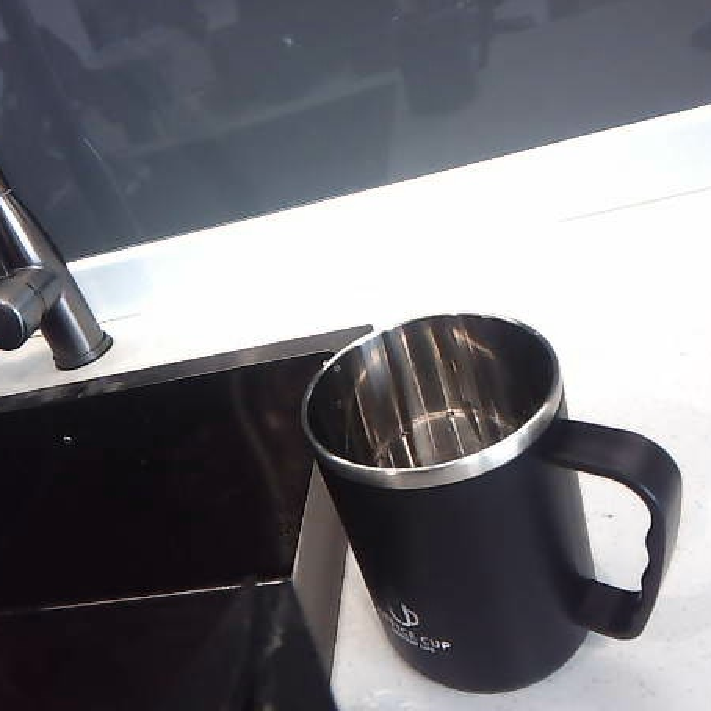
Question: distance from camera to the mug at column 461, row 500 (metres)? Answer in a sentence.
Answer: From where the picture was taken, the mug at column 461, row 500 is about 0.20 metres away.

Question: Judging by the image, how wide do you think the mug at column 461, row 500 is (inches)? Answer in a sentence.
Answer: Edge to edge, the mug at column 461, row 500 spans 4 inches.

